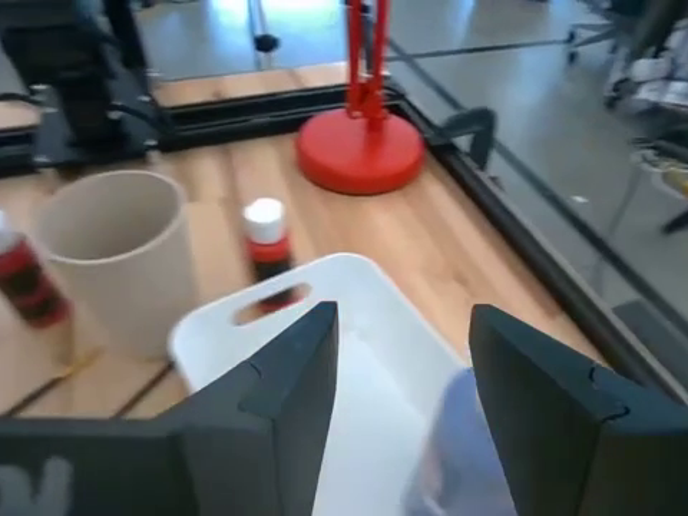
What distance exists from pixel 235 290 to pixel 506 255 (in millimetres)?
254

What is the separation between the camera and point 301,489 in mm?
75

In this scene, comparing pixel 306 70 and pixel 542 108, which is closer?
pixel 306 70

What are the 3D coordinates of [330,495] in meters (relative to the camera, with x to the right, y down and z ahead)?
(-0.008, 0.149, 0.290)

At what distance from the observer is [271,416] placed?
2.36 inches

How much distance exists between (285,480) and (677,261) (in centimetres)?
198.6

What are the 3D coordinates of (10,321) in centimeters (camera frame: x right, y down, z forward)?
(-26.4, 5.1, 38.0)

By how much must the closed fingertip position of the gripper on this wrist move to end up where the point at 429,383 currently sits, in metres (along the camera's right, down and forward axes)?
(0.042, 0.066, 0.204)

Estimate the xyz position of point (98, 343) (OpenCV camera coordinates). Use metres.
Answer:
(-0.189, 0.066, 0.367)

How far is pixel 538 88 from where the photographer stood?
2.605m

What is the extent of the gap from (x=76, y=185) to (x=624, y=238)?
6.154ft

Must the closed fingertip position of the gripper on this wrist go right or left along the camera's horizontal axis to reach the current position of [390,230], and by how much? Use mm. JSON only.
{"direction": "right", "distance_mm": 31}

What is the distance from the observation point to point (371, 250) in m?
0.444

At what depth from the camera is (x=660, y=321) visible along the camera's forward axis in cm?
58.4

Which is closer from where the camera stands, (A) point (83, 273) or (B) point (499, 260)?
(A) point (83, 273)

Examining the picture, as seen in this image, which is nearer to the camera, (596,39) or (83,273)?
(83,273)

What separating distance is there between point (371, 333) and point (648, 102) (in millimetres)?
2600

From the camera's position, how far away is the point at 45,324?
37.5cm

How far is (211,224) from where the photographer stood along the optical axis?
0.465 metres

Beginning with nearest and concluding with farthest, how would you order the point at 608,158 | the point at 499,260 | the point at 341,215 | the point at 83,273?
the point at 83,273
the point at 499,260
the point at 341,215
the point at 608,158

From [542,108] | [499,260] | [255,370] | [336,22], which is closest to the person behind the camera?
[255,370]

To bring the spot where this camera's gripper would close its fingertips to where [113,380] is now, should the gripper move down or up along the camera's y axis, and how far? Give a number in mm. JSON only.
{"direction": "down", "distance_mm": 70}

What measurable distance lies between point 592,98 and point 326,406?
2961 millimetres

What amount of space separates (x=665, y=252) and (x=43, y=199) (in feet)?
6.250

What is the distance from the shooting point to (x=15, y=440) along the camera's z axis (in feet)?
0.117

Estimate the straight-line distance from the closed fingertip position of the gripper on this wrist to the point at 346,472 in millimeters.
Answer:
225

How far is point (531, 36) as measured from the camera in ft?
10.364
